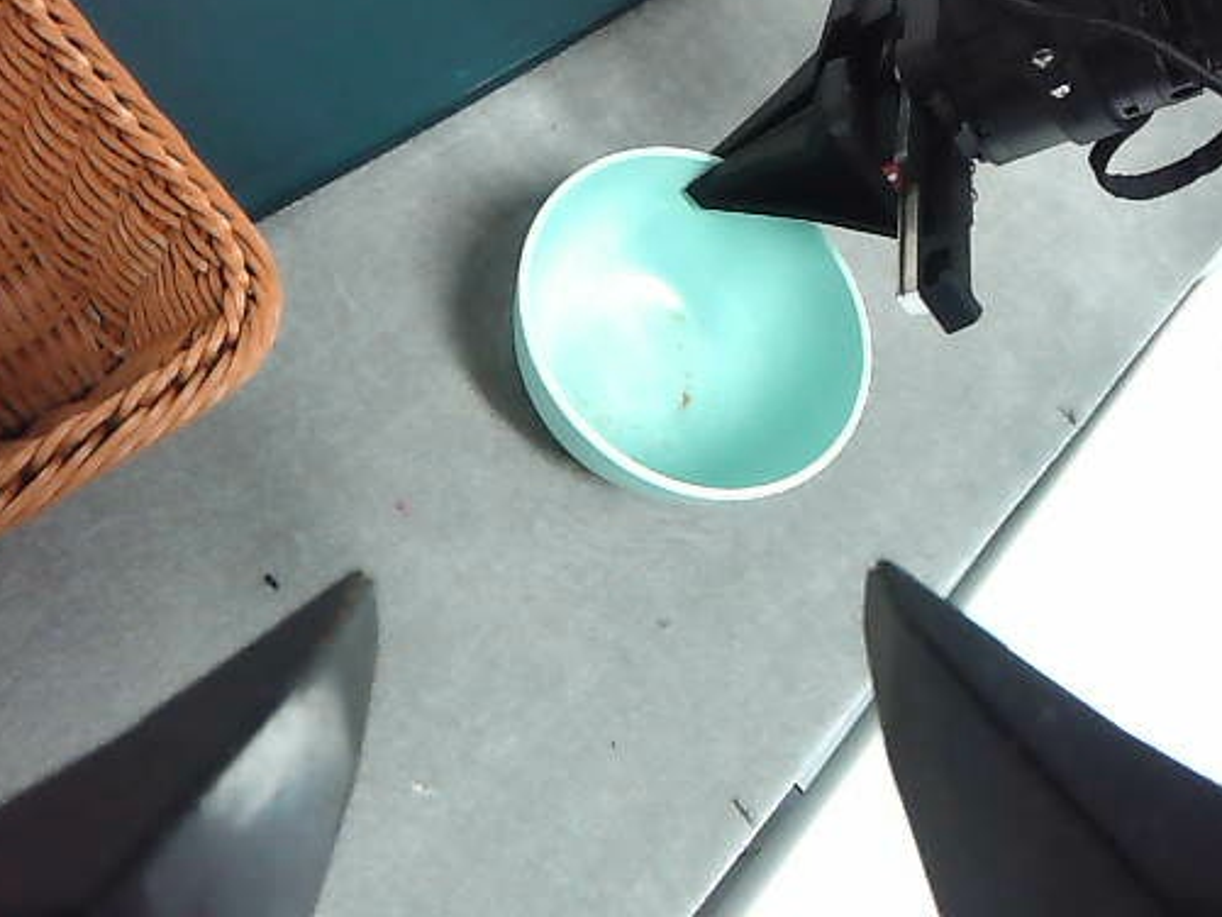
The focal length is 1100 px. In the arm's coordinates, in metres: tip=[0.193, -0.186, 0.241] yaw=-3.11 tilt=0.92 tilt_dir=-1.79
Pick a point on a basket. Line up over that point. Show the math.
Basket: pixel (23, 237)
Where the gripper would land: (384, 827)
Gap right in the picture ≈ -0.123 m
Gap up in the picture ≈ 0.153 m
Picture right, in the arm's axes = (cos(yaw), sin(yaw)) = (cos(-3.11), sin(-3.11)) = (-1.000, -0.032)
Picture up, in the arm's axes = (-sin(yaw), cos(yaw)) = (0.032, -1.000)
Move = gap right × picture right + gap up × picture up = -0.123 × (-1.000, -0.032) + 0.153 × (0.032, -1.000) = (0.128, -0.149) m
Target = tip + move = (0.193, -0.186) + (0.128, -0.149) = (0.321, -0.335) m
Length of the move = √(0.128² + (-0.149)²) = 0.196 m
Lined up before the move (within 0.02 m)? 0.196 ≥ 0.02, so no
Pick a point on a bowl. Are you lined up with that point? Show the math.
Bowl: pixel (684, 335)
Where the gripper would land: (384, 827)
Gap right in the picture ≈ 0.091 m
Gap up in the picture ≈ 0.167 m
Picture right, in the arm's axes = (cos(yaw), sin(yaw)) = (cos(-3.11), sin(-3.11)) = (-1.000, -0.032)
Picture up, in the arm's axes = (-sin(yaw), cos(yaw)) = (0.032, -1.000)
Move = gap right × picture right + gap up × picture up = 0.091 × (-1.000, -0.032) + 0.167 × (0.032, -1.000) = (-0.086, -0.170) m
Target = tip + move = (0.193, -0.186) + (-0.086, -0.170) = (0.107, -0.356) m
Length of the move = √((-0.086)² + (-0.170)²) = 0.191 m
Lined up (within 0.02 m)? 0.191 ≥ 0.02, so no
